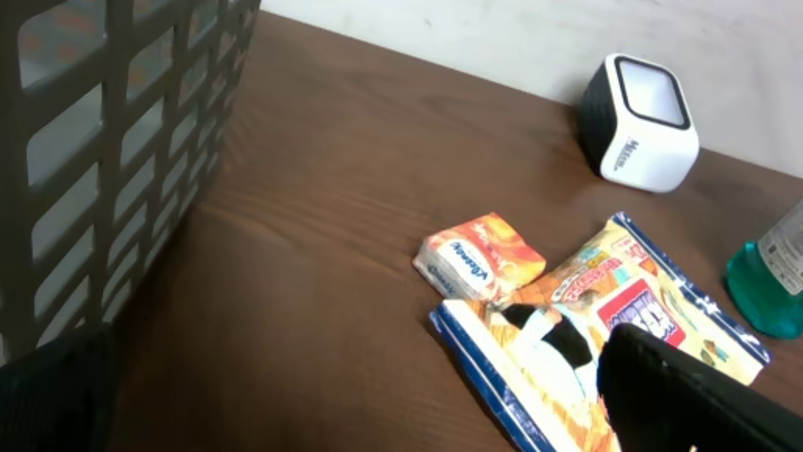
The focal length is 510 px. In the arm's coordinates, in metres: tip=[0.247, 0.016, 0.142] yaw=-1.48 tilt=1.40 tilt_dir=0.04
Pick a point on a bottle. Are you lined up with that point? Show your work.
Bottle: at (791, 269)
Spot straight below the gripper: below the picture
Gap right in the picture ≈ 0.348 m
Gap up in the picture ≈ 0.188 m
Picture right, in the arm's axes = (cos(yaw), sin(yaw)) = (cos(-1.48), sin(-1.48)) = (0.091, -0.996)
Picture up, in the arm's axes = (-sin(yaw), cos(yaw)) = (0.996, 0.091)
Move = gap right × picture right + gap up × picture up = 0.348 × (0.091, -0.996) + 0.188 × (0.996, 0.091) = (0.219, -0.329) m
New position = tip + move = (0.247, 0.016) + (0.219, -0.329) = (0.466, -0.313) m
Distance to move = √(0.219² + (-0.329)²) = 0.395 m
Lined up (within 0.02 m)? 0.395 ≥ 0.02, so no
